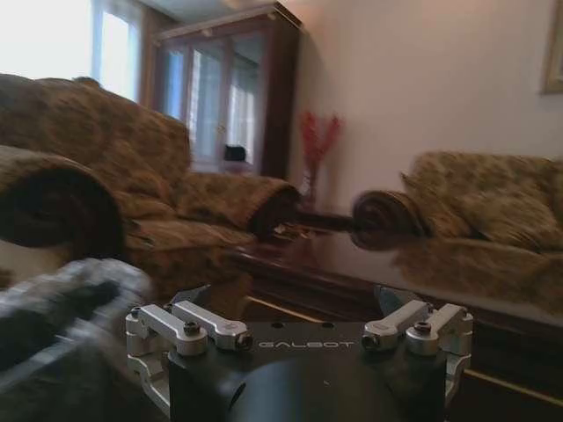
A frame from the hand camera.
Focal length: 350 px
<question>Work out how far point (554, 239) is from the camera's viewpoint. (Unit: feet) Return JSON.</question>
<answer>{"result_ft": 5.3}</answer>
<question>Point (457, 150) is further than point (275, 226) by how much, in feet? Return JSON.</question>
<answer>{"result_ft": 2.5}</answer>
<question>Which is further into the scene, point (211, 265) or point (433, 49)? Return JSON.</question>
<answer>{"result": "point (433, 49)"}</answer>
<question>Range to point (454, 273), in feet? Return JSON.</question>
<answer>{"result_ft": 2.2}</answer>
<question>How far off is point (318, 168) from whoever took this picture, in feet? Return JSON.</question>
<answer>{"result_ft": 8.9}</answer>
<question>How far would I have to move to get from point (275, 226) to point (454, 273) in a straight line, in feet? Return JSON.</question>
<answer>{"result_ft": 3.0}</answer>
